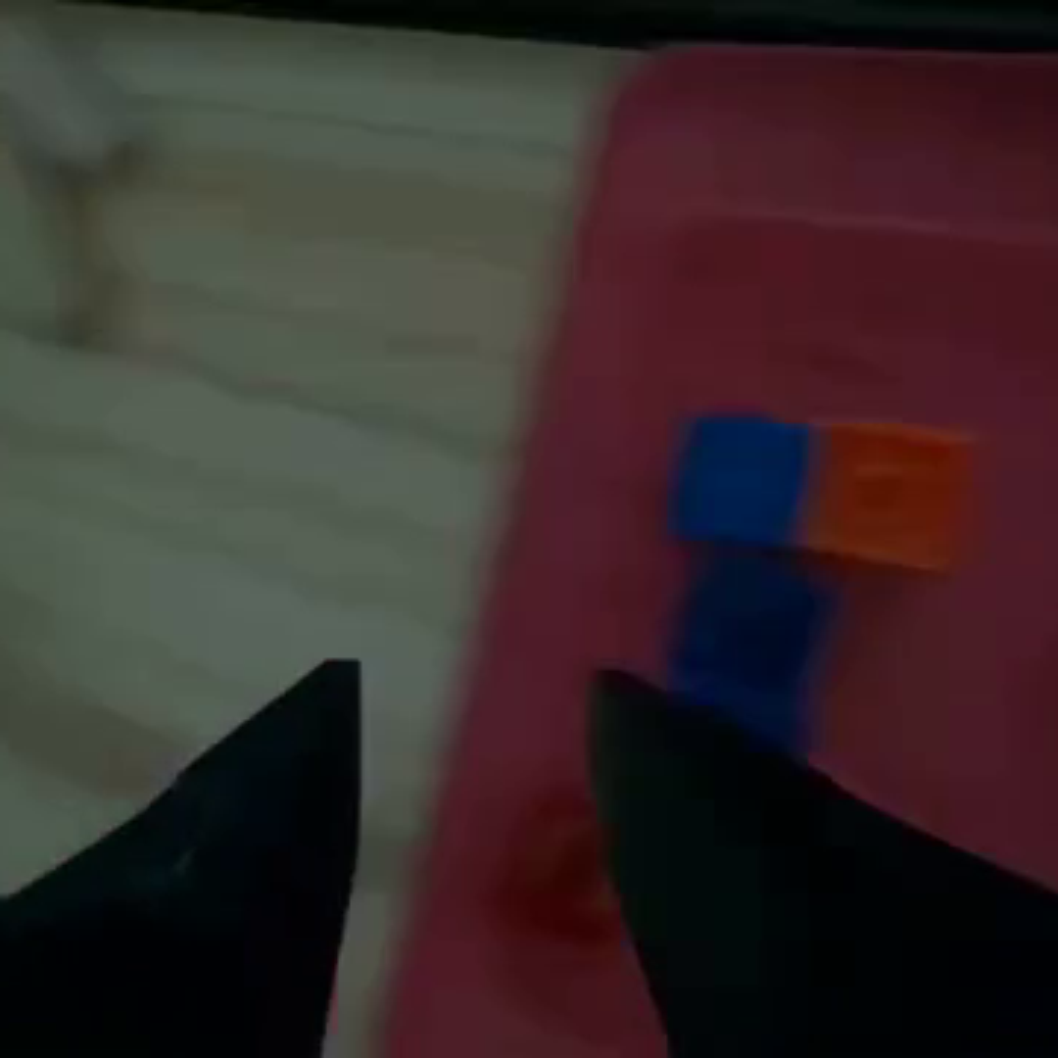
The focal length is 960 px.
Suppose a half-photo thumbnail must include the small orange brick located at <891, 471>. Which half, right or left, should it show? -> Right.
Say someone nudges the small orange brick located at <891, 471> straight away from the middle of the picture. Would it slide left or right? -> Right.
